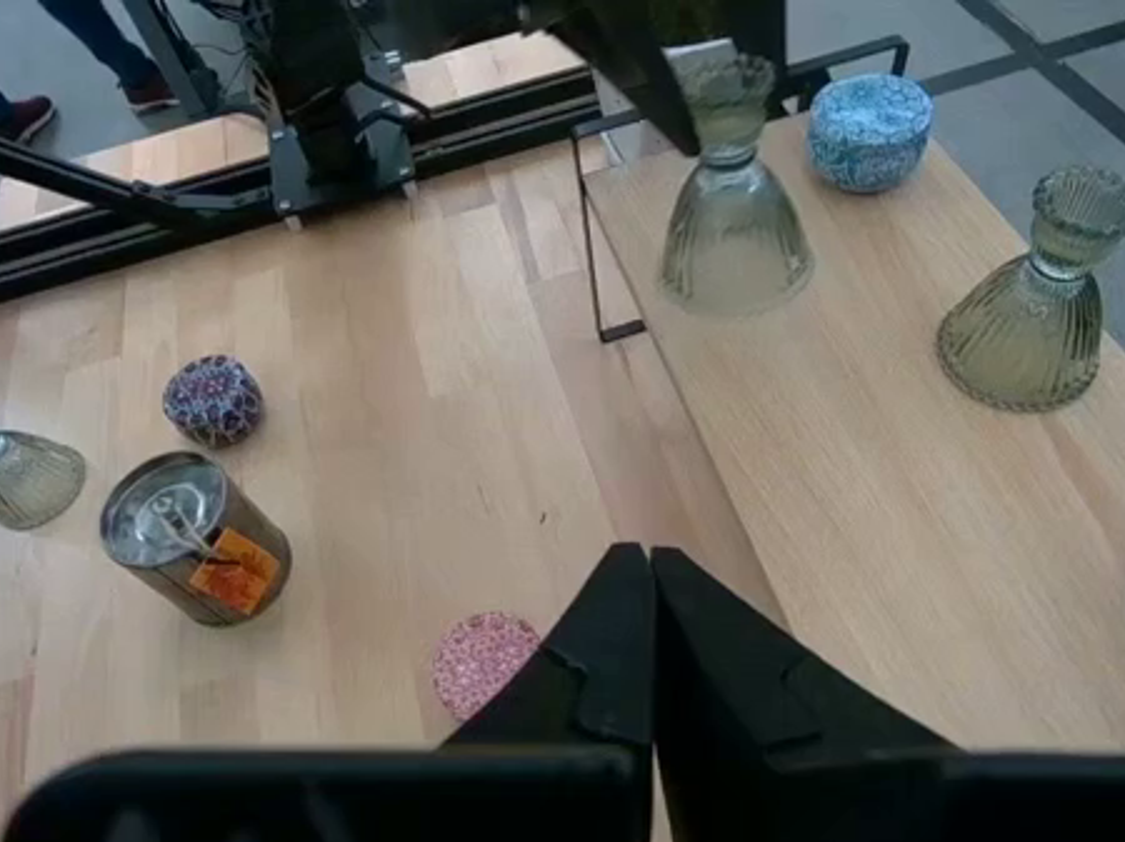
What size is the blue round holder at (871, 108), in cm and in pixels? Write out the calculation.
Physical size ~ 5.9 cm
Edge pixels: (808, 133), (928, 133)
Size in pixels = 928 - 808 = 120 px
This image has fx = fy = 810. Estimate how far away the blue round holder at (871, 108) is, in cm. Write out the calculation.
Distance = focal length * physical size / size in pixels = 810 * 5.9 / 120 = 39.8 cm
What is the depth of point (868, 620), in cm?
31.6
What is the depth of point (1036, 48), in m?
2.026
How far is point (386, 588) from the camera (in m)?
0.511
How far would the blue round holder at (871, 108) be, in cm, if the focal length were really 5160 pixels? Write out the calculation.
Distance = focal length * physical size / size in pixels = 5160 * 5.9 / 120 = 253.7 cm
